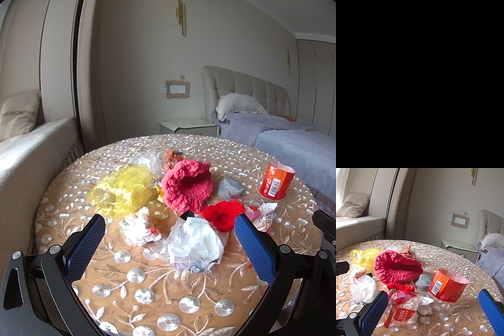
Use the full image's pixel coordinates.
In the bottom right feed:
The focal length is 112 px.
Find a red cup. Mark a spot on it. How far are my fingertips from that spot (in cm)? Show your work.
Where the fingertips would meet: pixel (434, 292), depth ≈ 12.9 cm
Red cup: pixel (447, 287), depth ≈ 22.0 cm
Forward = object depth − fingertip depth = 22.0 − 12.9 = 9.1 cm
Right of the fingertips ≈ 2.8 cm
Down from the fingertips ≈ 1.7 cm
Straight-line distance = √(forward² + right² + down²) = √(9.1² + 2.8² + 1.7²) = 9.7 cm
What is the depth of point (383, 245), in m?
0.602
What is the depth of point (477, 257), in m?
1.433
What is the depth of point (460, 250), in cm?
137.9
